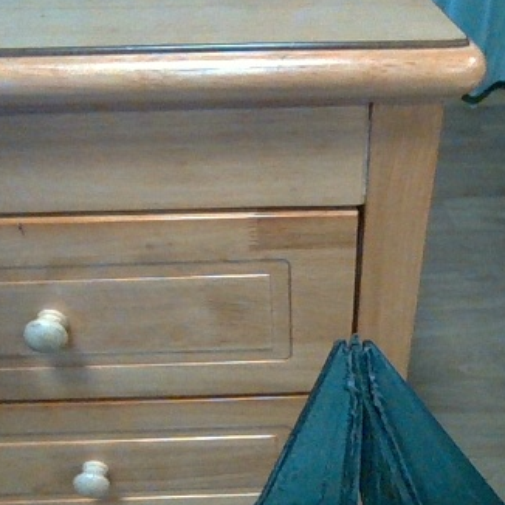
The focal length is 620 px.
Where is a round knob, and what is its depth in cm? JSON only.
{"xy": [45, 333], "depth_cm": 36.3}
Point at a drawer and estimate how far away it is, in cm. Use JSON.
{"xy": [203, 304], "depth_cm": 37.4}
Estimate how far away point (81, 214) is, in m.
0.34
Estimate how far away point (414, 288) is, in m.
0.37
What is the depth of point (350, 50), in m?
0.29
